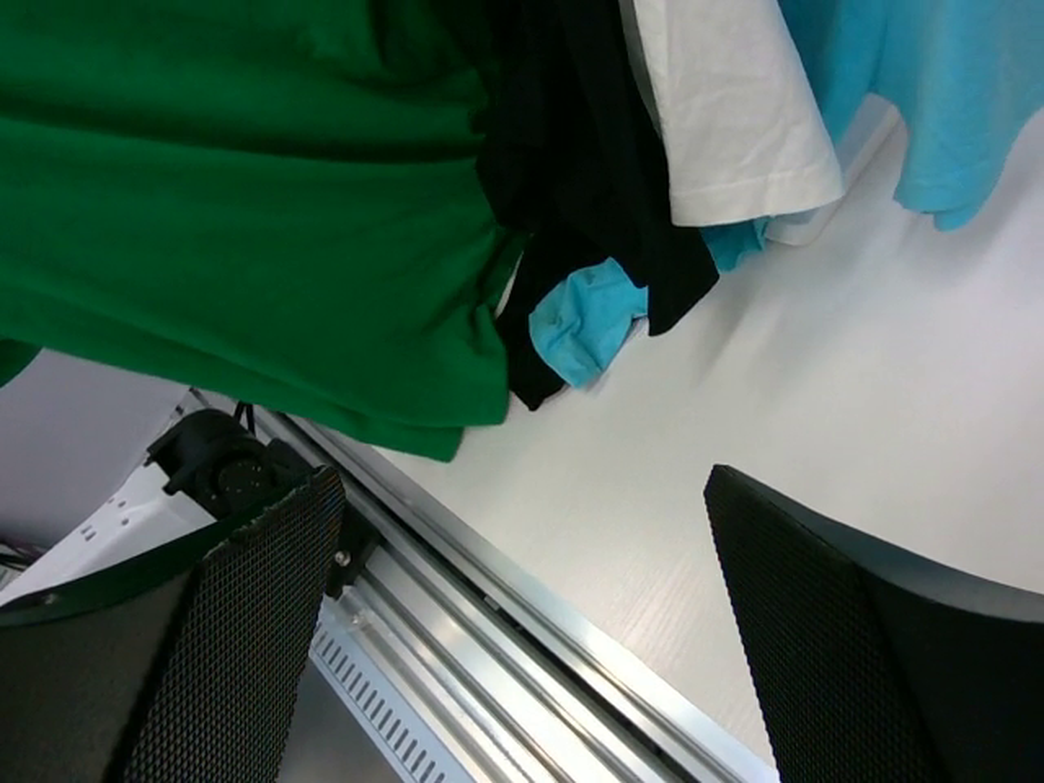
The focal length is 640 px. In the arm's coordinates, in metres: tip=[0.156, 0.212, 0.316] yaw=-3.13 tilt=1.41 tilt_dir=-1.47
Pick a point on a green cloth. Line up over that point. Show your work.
Green cloth: at (245, 212)
Spot straight below the gripper: (774, 646)
Gap right in the image ~ -0.239 m
Gap up in the image ~ 0.257 m
Image right, in the arm's axes = (cos(yaw), sin(yaw)) = (cos(-3.13), sin(-3.13)) = (-1.000, -0.012)
Image up, in the arm's axes = (-sin(yaw), cos(yaw)) = (0.012, -1.000)
Move = gap right * image right + gap up * image up = -0.239 * (-1.000, -0.012) + 0.257 * (0.012, -1.000) = (0.242, -0.254) m
Target = tip + move = (0.156, 0.212) + (0.242, -0.254) = (0.398, -0.042) m
Length of the move = sqrt(0.242**2 + (-0.254)**2) = 0.351 m
Lined up before moving (within 0.02 m)? 0.351 >= 0.02, so no
